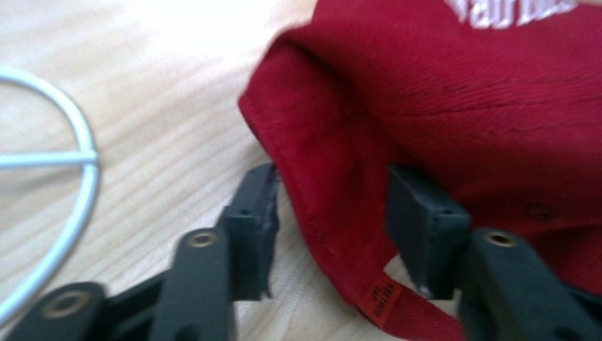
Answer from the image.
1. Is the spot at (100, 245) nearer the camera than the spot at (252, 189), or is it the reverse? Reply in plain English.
The spot at (252, 189) is nearer.
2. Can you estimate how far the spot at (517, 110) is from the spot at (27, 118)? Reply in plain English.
Roughly 19.4 cm in a straight line.
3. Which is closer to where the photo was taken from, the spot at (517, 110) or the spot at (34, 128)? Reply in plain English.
The spot at (517, 110) is the nearer one.
